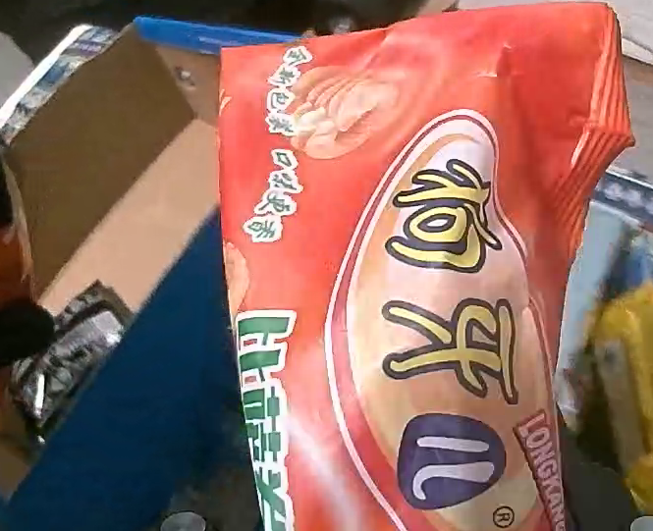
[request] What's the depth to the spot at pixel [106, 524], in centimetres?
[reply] Close to 28.5 cm.
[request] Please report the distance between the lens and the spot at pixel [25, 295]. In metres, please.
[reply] That's 0.177 m.
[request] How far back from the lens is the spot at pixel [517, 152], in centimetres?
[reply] Around 9.8 cm.
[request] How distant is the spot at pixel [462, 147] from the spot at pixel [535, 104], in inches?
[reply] roughly 0.8 in
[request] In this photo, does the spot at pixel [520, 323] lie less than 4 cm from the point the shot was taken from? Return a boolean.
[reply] False
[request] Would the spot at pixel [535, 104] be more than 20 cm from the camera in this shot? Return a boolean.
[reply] False
